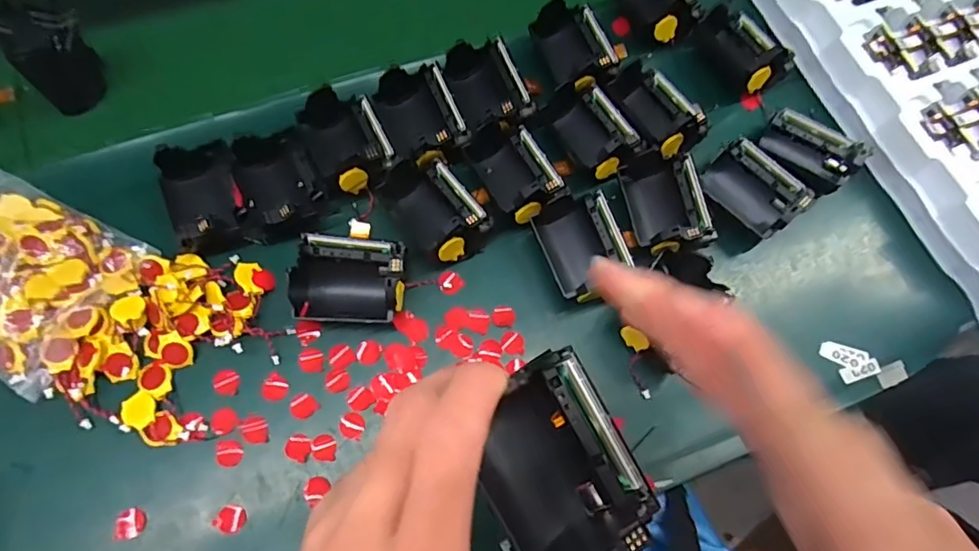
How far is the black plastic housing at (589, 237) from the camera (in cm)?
37.2
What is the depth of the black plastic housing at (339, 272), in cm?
35.0
